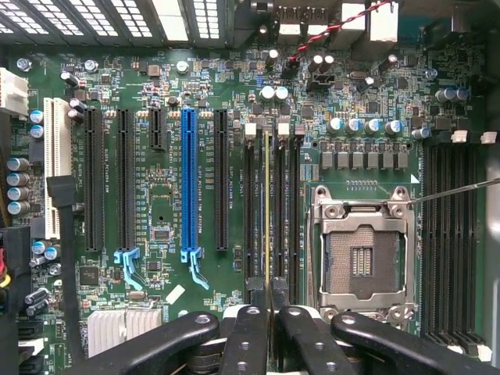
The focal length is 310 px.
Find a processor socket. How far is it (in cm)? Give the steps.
Position in the image: (363, 253)
Edge pixels: (320, 256), (414, 256)
Size in the image = 414 − 320 = 94 px
True size ≈ 6.7 cm
Distance = focal length × true size / size in the image = 310 × 6.7 / 94 = 22.1 cm
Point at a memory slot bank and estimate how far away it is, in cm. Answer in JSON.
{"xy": [248, 196], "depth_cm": 20.4}
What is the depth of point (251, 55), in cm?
20.5
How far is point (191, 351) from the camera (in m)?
0.092
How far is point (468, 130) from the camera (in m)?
0.195
